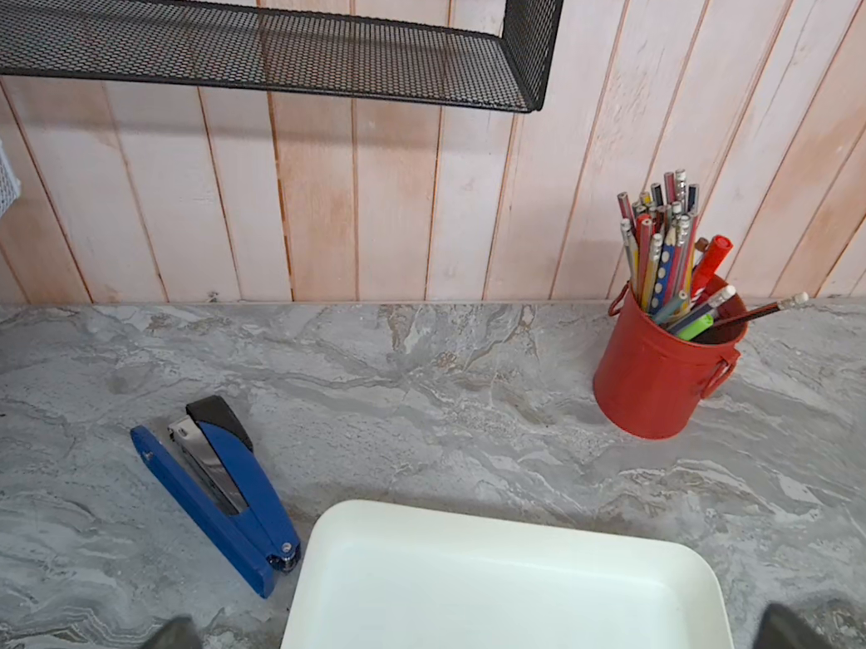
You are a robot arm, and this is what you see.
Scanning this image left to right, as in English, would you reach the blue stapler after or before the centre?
before

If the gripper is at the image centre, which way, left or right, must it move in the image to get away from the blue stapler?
right

